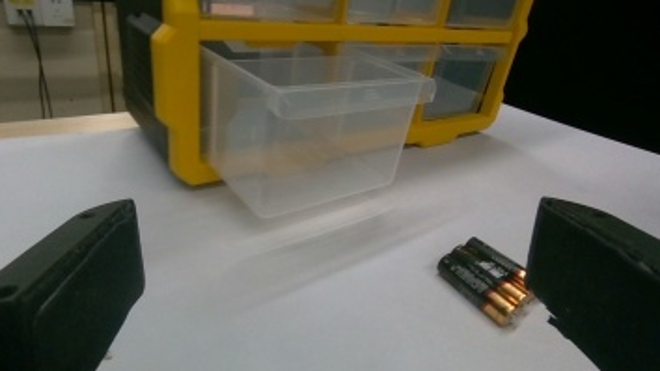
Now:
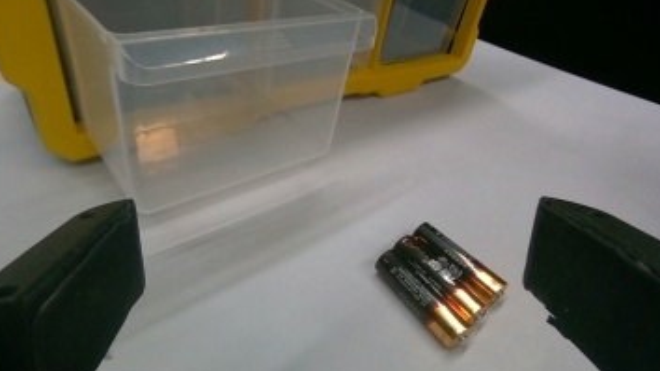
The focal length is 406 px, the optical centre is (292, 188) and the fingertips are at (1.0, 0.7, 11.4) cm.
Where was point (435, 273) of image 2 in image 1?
[486, 271]
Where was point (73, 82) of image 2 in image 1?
[207, 125]
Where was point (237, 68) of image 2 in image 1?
[344, 111]
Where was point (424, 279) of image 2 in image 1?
[478, 274]
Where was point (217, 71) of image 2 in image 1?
[332, 113]
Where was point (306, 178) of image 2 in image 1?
[371, 205]
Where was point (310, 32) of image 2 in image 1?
[390, 89]
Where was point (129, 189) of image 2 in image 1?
[255, 199]
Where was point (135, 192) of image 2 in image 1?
[259, 201]
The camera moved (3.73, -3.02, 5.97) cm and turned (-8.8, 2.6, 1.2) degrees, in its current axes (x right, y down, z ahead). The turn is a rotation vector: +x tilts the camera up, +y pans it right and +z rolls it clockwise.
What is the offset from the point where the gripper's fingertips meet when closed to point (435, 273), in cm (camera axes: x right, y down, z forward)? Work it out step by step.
Same point in image 1: (486, 271)
Lens distortion: small
Without the rotation = (486, 271) rotated by (8.8, -2.6, -1.2) degrees = (462, 203)
Disparity in y = 203 - 273 = -70 px
Pixels from centre = 203 - 188 = 15 px
Depth = (focal length · move down - pixels from centre · move ahead) / disparity = (406 · (-3.02) - 15 · 5.97) / (-70) = (-1226.12 - 89.55) / (-70) = -1315.67 / (-70) = 18.8 cm
Right of the camera = (x - centre x) · depth / focal length = (435 - 292) · 18.8 / 406 = 6.6 cm
Down from the camera = (y - centre y) · depth / focal length = (273 - 188) · 18.8 / 406 = 3.9 cm
From the fingertips = (right, down, depth) - fingertips = (6.6, 3.9, 18.8) - (1.0, 0.7, 11.4) = (5.6, 3.2, 7.4) cm
Would the fingertips close on that exact spot? no
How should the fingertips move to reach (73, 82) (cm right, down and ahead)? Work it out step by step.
Same point in image 1: (207, 125)
Lens distortion: small
Without the rotation = (207, 125) rotated by (8.8, -2.6, -1.2) degrees = (182, 60)
Disparity in x = 182 - 73 = 109 px
Pixels from centre = 182 - 292 = -110 px
Depth = (focal length · move right - pixels from centre · move ahead) / disparity = (406 · 3.73 - (-110) · 5.97) / 109 = (1514.38 - (-656.7)) / 109 = 2171.08 / 109 = 19.9 cm
Right of the camera = (x - centre x) · depth / focal length = (73 - 292) · 19.9 / 406 = -10.7 cm
Down from the camera = (y - centre y) · depth / focal length = (82 - 188) · 19.9 / 406 = -5.2 cm
From the fingertips = (right, down, depth) - fingertips = (-10.7, -5.2, 19.9) - (1.0, 0.7, 11.4) = (-11.7, -5.9, 8.5) cm
Would the fingertips close on that exact spot? no
